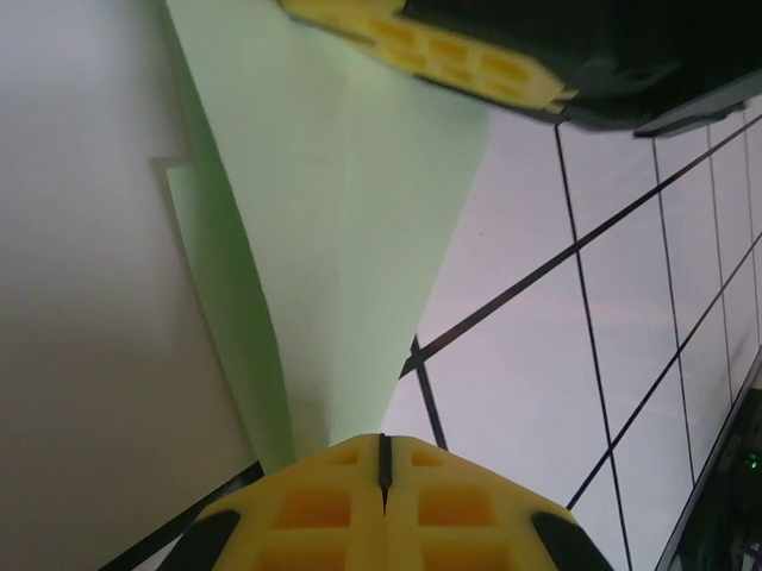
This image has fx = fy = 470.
To have my jaws aim straight at the paper near [345, 238], which way in my camera view: up or down?

up

Along the line the hand is pointing, how far ahead of the fingertips does the paper near [345, 238] lie (millimeters)? Leave out the unit.

41

How far is the paper near [345, 238] displaced sideways from the gripper fingers (millimeters)?

10 left

